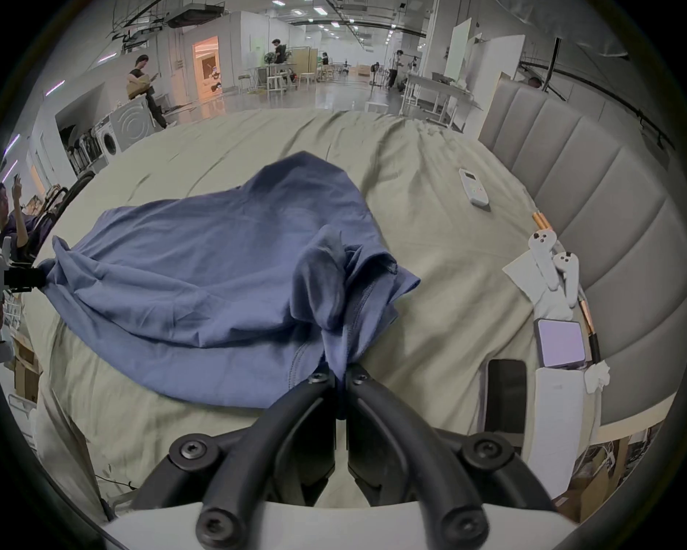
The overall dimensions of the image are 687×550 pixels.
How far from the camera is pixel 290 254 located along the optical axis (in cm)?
23.6

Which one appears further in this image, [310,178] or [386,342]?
[310,178]

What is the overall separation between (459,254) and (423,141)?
45.2 centimetres

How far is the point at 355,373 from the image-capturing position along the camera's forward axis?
9.2 cm

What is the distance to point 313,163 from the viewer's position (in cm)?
30.5

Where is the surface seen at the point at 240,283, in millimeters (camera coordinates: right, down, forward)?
(-112, 9, 208)

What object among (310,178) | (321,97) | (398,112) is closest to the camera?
(310,178)

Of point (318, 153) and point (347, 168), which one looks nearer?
point (347, 168)

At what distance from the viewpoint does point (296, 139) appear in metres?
0.44

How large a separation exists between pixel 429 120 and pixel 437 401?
12.726 ft

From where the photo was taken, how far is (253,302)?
188 mm

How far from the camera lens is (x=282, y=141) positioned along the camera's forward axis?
43.3cm

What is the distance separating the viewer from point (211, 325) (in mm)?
174

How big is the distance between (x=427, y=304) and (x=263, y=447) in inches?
8.43

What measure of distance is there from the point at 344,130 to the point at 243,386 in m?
0.62

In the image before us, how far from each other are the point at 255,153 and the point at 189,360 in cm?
43.2

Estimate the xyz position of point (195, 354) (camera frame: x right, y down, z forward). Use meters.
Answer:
(-0.144, 0.077, 0.159)

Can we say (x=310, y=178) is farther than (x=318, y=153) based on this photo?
No

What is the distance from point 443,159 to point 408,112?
3556 millimetres

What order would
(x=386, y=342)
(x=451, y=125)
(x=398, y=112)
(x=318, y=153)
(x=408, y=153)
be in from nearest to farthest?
(x=386, y=342), (x=318, y=153), (x=408, y=153), (x=451, y=125), (x=398, y=112)

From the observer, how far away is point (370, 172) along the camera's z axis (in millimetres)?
359

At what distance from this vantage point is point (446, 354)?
0.626ft

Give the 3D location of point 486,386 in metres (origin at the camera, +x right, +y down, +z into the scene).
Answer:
(0.153, 0.119, 0.165)
